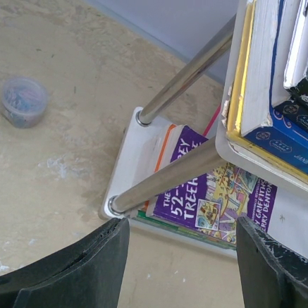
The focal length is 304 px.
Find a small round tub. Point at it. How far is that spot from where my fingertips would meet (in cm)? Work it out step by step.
Where the fingertips would meet: pixel (181, 223), depth ≈ 14.8 cm
Small round tub: pixel (22, 100), depth ≈ 43.6 cm
Ahead = object depth − fingertip depth = 43.6 − 14.8 = 28.8 cm
Right of the fingertips ≈ -24.6 cm
Down from the fingertips ≈ -12.8 cm
Total distance = √(ahead² + right² + down²) = √(28.8² + (-24.6)² + (-12.8)²) = 40.0 cm
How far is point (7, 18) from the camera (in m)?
0.499
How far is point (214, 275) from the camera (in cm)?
59.1
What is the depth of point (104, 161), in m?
0.528
